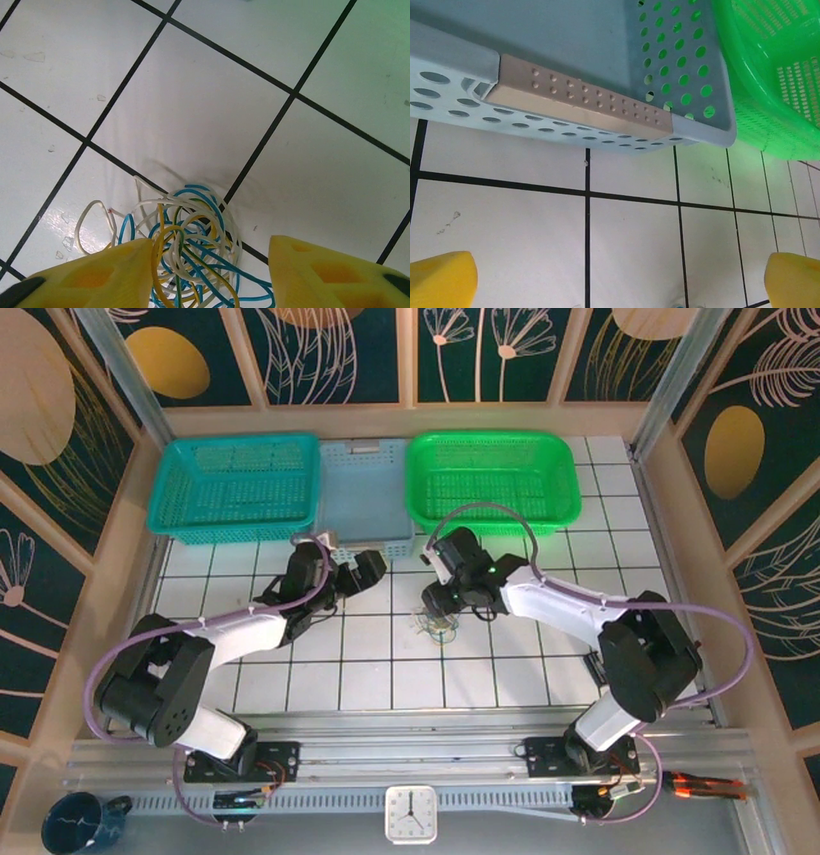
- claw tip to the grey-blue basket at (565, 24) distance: 0.185 metres
